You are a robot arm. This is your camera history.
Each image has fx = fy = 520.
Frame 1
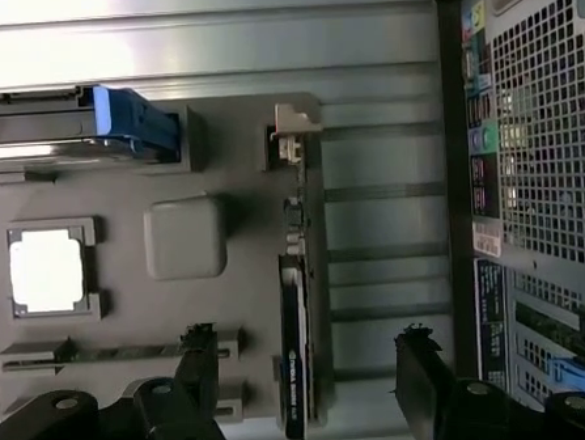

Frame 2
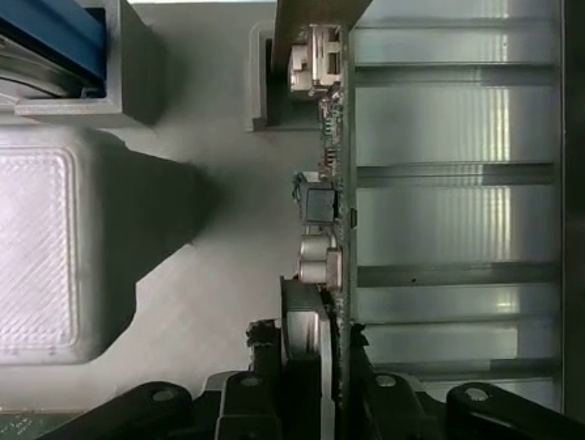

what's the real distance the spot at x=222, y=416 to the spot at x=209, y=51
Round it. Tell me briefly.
Estimated: 14 centimetres.
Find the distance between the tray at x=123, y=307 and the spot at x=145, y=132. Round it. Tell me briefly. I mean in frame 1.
About 16 centimetres.
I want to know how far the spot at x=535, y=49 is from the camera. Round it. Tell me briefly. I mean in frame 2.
That's 20 centimetres.
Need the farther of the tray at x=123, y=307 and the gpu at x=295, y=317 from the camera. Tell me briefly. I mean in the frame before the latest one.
The tray sits farther back.
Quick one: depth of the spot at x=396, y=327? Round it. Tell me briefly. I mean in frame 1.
About 35 centimetres from the camera.
